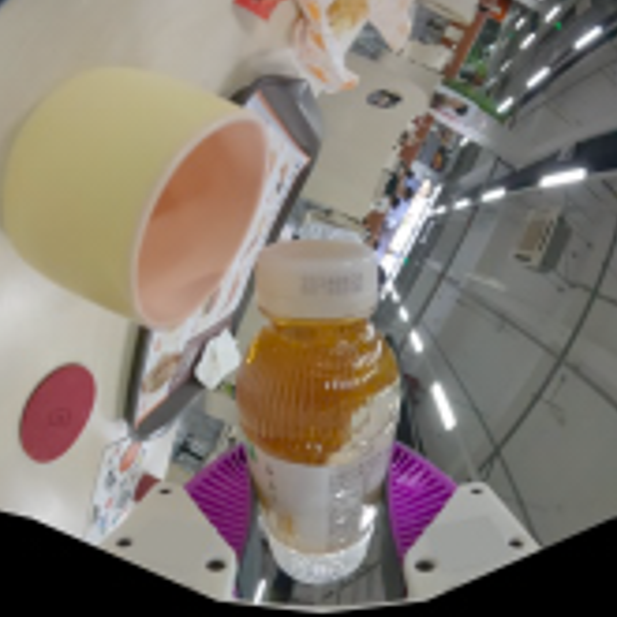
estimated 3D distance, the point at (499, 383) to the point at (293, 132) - 4.974 m
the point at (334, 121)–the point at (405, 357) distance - 7.664 m
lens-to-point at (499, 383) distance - 4.204 m
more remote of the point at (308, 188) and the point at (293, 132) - the point at (308, 188)
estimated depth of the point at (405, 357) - 7.720 m
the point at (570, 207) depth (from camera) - 3.586 m
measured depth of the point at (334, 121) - 0.588 m
